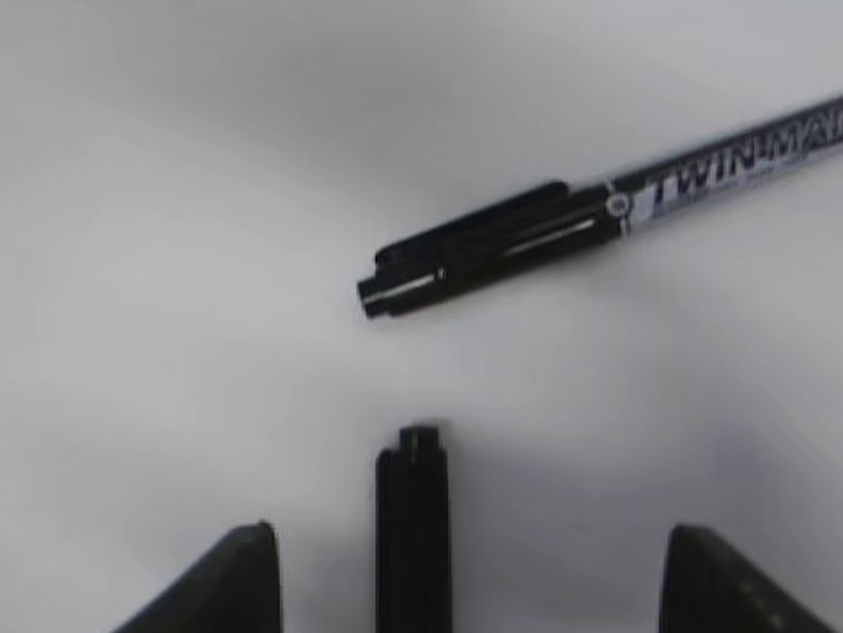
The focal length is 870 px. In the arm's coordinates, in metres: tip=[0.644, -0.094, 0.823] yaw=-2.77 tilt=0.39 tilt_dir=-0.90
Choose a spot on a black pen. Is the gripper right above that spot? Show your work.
Black pen: pixel (415, 541)
Spot straight below the gripper: (491, 520)
Gap right in the image ≈ -0.014 m
Gap up in the image ≈ -0.003 m
Image right, in the arm's axes = (cos(yaw), sin(yaw)) = (cos(-2.77), sin(-2.77)) = (-0.932, -0.363)
Image up, in the arm's axes = (-sin(yaw), cos(yaw)) = (0.363, -0.932)
Move = gap right × image right + gap up × image up = -0.014 × (-0.932, -0.363) + (-0.003) × (0.363, -0.932) = (0.012, 0.008) m
New position = tip + move = (0.644, -0.094) + (0.012, 0.008) = (0.656, -0.086) m
Distance to move = √(0.012² + 0.008²) = 0.014 m
Lined up (within 0.02 m)? 0.014 < 0.02, so yes
